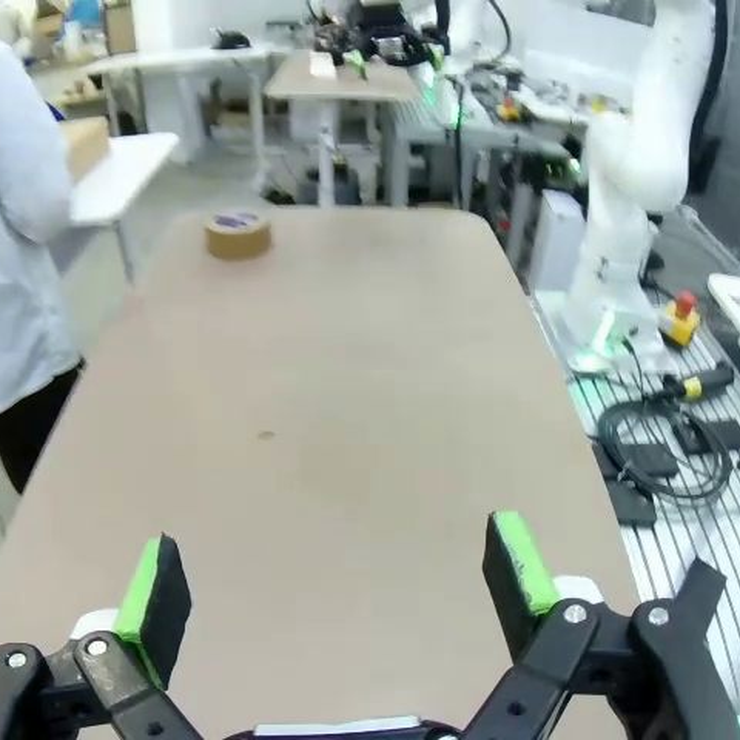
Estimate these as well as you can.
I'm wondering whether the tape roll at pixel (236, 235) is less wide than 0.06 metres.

No

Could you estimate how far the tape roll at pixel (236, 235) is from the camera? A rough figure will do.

Roughly 82 centimetres.

